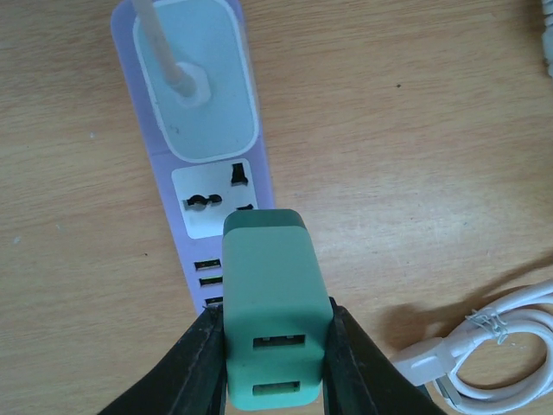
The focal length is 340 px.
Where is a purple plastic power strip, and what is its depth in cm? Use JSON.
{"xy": [206, 248], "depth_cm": 15.8}
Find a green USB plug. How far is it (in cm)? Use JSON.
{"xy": [277, 316], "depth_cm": 7.5}
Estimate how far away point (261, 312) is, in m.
0.07
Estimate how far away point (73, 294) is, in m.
0.20
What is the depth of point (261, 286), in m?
0.08
